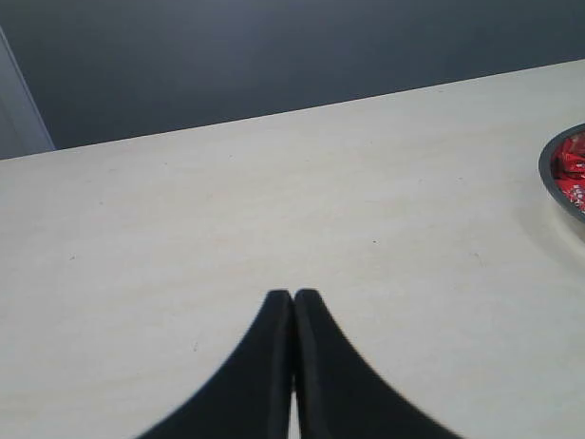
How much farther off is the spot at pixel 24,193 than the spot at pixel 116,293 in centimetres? 16.3 cm
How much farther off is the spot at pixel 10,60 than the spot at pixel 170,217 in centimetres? 28.0 cm
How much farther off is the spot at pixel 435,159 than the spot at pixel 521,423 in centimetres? 25.7 cm
